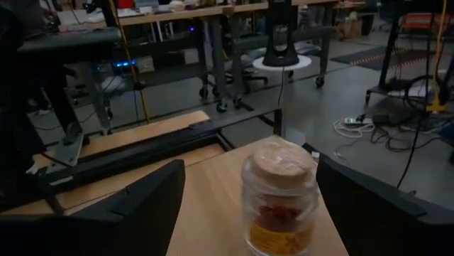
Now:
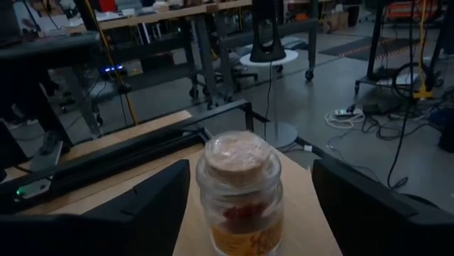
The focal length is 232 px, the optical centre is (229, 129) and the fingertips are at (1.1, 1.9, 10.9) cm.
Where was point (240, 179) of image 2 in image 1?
[283, 183]
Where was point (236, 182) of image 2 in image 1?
[279, 185]
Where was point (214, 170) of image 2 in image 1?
[262, 171]
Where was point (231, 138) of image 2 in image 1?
[276, 145]
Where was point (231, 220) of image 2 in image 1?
[266, 217]
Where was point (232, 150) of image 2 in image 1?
[278, 156]
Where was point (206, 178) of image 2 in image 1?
[252, 177]
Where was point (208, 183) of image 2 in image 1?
[252, 182]
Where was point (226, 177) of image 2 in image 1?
[271, 179]
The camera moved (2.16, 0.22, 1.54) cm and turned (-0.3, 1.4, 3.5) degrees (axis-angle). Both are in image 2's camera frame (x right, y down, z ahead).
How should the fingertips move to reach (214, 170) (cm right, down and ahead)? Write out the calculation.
In image 1: (262, 171)
Lens distortion: small
With the camera's turn undone = (262, 171) rotated by (0.3, -1.4, -3.5) degrees = (259, 168)
Shift in x = 259 - 214 = 45 px
Pixels from centre = 259 - 229 = 30 px
Depth = (focal length * move right - pixels from centre * move ahead) / shift = (232 * 2.16 - 30 * 1.54) / 45 = (501.12 - 46.2) / 45 = 454.92 / 45 = 10.1 cm
Right of the camera = (x - centre x) * depth / focal length = (214 - 229) * 10.1 / 232 = -0.7 cm
Down from the camera = (y - centre y) * depth / focal length = (170 - 129) * 10.1 / 232 = 1.8 cm
From the fingertips = (right, down, depth) - fingertips = (-0.7, 1.8, 10.1) - (1.1, 1.9, 10.9) = (-1.8, -0.1, -0.8) cm
Is that point where the fingertips would close? yes
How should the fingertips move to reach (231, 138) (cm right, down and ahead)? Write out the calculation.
In image 1: (276, 145)
Lens distortion: small
With the camera's turn undone = (276, 145) rotated by (0.3, -1.4, -3.5) degrees = (271, 141)
Shift in x = 271 - 231 = 40 px
Pixels from centre = 271 - 229 = 42 px
Depth = (focal length * move right - pixels from centre * move ahead) / shift = (232 * 2.16 - 42 * 1.54) / 40 = (501.12 - 64.68) / 40 = 436.44 / 40 = 10.9 cm
Right of the camera = (x - centre x) * depth / focal length = (231 - 229) * 10.9 / 232 = 0.1 cm
Down from the camera = (y - centre y) * depth / focal length = (138 - 129) * 10.9 / 232 = 0.4 cm
From the fingertips = (right, down, depth) - fingertips = (0.1, 0.4, 10.9) - (1.1, 1.9, 10.9) = (-1.0, -1.5, 0.0) cm
Is that point where the fingertips would close? maybe
